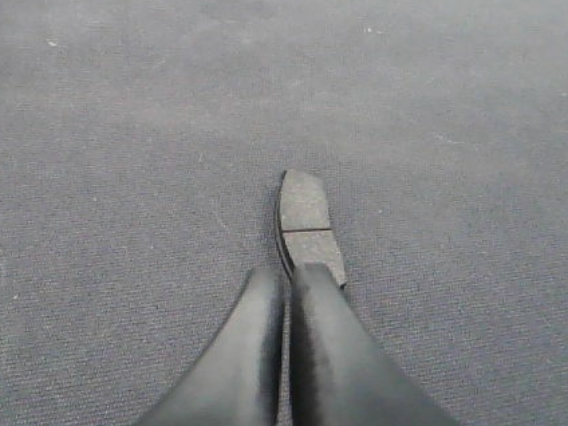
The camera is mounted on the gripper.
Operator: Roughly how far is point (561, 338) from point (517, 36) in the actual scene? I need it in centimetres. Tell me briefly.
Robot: About 33.8 centimetres, straight-line.
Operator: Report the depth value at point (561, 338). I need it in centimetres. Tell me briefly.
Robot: Approximately 40.4 centimetres.
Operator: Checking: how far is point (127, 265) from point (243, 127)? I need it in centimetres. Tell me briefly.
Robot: Looks like 14.5 centimetres.
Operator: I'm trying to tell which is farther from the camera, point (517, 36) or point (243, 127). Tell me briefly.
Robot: Point (517, 36) is the more distant one.
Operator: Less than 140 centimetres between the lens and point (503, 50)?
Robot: Yes.
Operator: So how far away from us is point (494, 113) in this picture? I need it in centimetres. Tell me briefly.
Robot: It's 54.2 centimetres away.
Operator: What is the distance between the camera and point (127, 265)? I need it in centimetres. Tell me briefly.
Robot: It's about 39.3 centimetres away.
